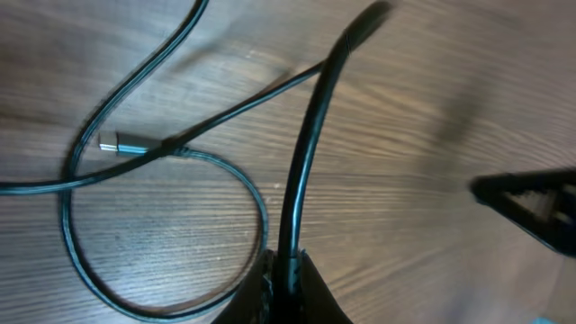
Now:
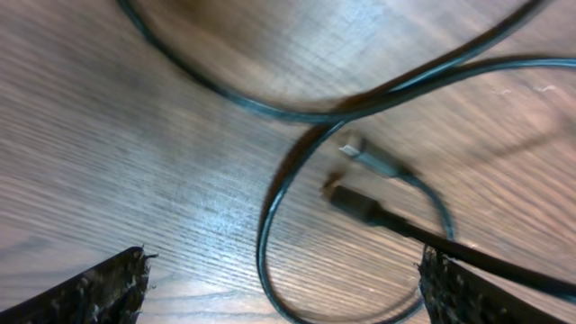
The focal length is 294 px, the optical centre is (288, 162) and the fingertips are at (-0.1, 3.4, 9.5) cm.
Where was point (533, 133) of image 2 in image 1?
[262, 87]
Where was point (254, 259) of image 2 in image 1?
[82, 283]
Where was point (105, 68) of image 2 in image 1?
out of view
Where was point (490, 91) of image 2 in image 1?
[210, 67]
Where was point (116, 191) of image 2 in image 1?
out of view
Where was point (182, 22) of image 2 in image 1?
out of view
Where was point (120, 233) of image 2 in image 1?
out of view
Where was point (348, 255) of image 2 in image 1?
[178, 237]
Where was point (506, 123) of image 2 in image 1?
[238, 86]
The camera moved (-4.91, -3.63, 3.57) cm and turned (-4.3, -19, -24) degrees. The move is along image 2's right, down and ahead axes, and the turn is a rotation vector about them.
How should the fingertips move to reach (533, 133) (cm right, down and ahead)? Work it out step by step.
In image 1: (262, 87)
Lens distortion: small
Without the rotation = (262, 87) rotated by (4.3, 19, 24) degrees = (399, 76)
Disparity in x = 399 - 533 = -134 px
Pixels from centre = 399 - 288 = 111 px
Depth = (focal length * move right - pixels from centre * move ahead) / disparity = (294 * (-4.91) - 111 * 3.57) / (-134) = (-1443.54 - 396.27) / (-134) = -1839.81 / (-134) = 13.7 cm
Right of the camera: about 11.6 cm
Down from the camera: about -1.4 cm
Offset = (right, down, depth) - fingertips = (11.6, -1.4, 13.7) - (-0.1, 3.4, 9.5) = (11.7, -4.8, 4.2) cm
If I closed now, would that point be between the fingertips? no
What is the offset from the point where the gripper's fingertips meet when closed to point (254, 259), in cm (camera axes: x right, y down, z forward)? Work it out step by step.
In image 1: (82, 283)
Lens distortion: small
Without the rotation = (82, 283) rotated by (4.3, 19, 24) degrees = (183, 182)
Disparity in y = 182 - 259 = -77 px
Pixels from centre = 182 - 162 = 20 px
Depth = (focal length * move down - pixels from centre * move ahead) / disparity = (294 * (-3.63) - 20 * 3.57) / (-77) = (-1067.22 - 71.4) / (-77) = -1138.62 / (-77) = 14.8 cm
Right of the camera = (x - centre x) * depth / focal length = (254 - 288) * 14.8 / 294 = -1.7 cm
Down from the camera = (y - centre y) * depth / focal length = (259 - 162) * 14.8 / 294 = 4.9 cm
Offset = (right, down, depth) - fingertips = (-1.7, 4.9, 14.8) - (-0.1, 3.4, 9.5) = (-1.6, 1.5, 5.3) cm
If I closed now, would that point be between the fingertips? no
